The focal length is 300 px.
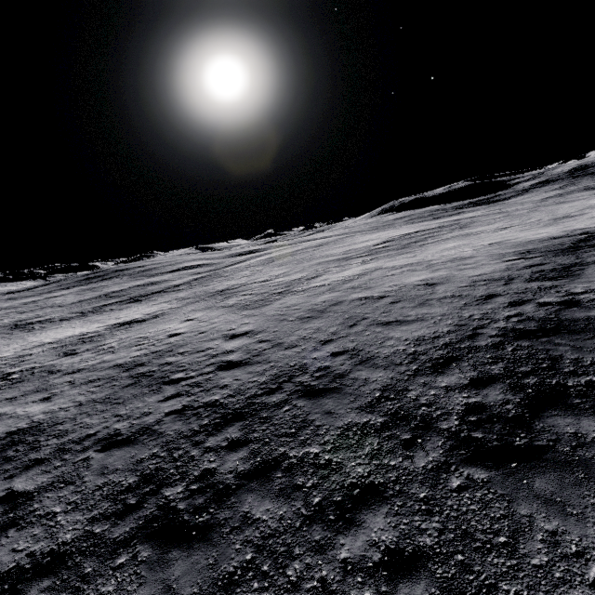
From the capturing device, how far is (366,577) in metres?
4.05

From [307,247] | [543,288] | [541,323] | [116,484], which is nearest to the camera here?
[116,484]

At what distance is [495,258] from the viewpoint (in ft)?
47.5

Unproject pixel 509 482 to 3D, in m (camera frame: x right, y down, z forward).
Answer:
(3.30, 2.88, 4.62)

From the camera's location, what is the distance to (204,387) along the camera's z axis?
33.1 feet

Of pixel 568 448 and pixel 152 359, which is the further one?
pixel 152 359

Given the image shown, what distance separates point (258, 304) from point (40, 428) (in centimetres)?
1149

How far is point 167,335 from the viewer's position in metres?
18.0

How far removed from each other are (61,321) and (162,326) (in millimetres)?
26612

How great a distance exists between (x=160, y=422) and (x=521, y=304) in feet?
37.8

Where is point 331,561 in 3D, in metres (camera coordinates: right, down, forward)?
(0.49, 3.85, 4.34)

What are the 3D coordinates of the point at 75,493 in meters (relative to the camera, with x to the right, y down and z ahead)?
(-5.15, 4.55, 6.91)

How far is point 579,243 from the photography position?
13.6 metres

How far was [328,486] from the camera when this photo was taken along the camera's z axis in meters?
5.41

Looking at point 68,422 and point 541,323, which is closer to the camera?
point 541,323

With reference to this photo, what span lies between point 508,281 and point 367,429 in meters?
8.79

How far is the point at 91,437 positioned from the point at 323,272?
17.7 m

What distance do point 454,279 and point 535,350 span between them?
6418 millimetres

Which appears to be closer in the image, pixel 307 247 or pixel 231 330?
pixel 231 330

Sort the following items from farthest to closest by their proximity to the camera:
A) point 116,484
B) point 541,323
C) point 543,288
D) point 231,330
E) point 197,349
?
point 231,330, point 197,349, point 543,288, point 541,323, point 116,484

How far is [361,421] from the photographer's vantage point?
6.64 metres

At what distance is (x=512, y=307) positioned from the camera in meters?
9.21

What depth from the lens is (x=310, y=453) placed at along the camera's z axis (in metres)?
6.21
